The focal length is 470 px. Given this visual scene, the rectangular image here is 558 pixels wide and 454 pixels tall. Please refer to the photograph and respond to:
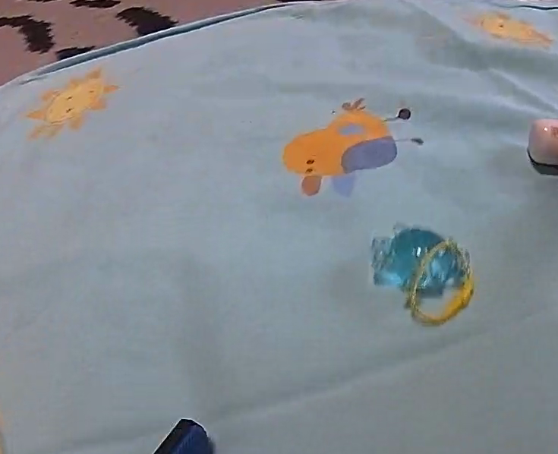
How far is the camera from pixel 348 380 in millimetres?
117

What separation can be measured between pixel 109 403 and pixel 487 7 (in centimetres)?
35.1

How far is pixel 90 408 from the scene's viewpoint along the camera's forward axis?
122 mm

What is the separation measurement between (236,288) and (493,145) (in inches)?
4.75

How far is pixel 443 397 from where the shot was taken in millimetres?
110

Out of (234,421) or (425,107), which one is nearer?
(234,421)

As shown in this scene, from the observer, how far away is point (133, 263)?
160 millimetres

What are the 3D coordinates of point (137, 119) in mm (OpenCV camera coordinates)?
(-76, -56, 233)

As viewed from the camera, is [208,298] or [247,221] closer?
[208,298]

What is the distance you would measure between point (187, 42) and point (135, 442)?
0.260 m

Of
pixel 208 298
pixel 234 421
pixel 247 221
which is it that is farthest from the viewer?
pixel 247 221

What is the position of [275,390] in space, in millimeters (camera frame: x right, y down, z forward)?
(-2, 43, 119)

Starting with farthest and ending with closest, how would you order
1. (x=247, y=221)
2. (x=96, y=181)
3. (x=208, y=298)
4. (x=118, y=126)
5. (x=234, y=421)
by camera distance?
(x=118, y=126) > (x=96, y=181) > (x=247, y=221) > (x=208, y=298) > (x=234, y=421)

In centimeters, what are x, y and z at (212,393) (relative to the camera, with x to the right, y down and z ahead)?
(-1.9, 4.4, 12.0)

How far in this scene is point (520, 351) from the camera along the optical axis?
0.115m

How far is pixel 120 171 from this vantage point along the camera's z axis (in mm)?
202

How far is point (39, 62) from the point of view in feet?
1.142

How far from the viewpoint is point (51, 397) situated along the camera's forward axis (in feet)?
0.412

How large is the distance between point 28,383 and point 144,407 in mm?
46

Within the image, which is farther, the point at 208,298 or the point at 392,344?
the point at 208,298

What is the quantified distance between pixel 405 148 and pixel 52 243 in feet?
0.486

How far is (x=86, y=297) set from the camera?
0.498 ft

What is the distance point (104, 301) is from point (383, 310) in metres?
0.092
